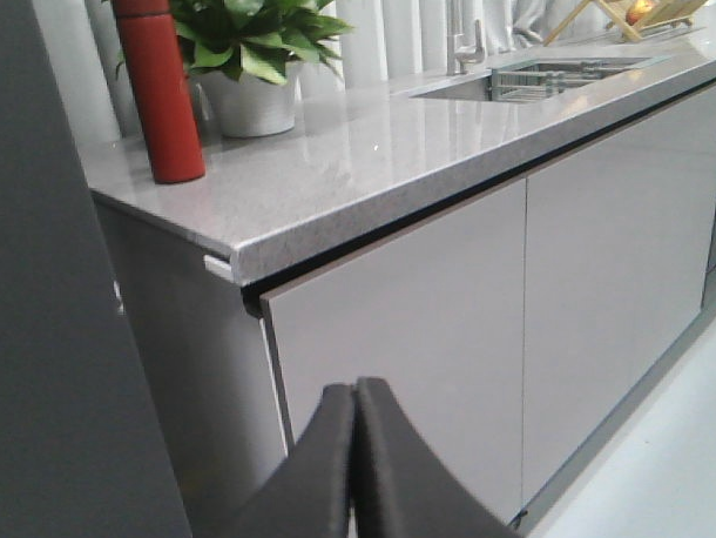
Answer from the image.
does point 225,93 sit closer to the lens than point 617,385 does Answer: Yes.
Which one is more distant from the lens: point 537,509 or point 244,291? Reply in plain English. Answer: That would be point 537,509.
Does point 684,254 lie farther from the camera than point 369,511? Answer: Yes.
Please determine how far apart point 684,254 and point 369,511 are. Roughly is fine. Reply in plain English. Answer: Somewhere around 181 centimeters.
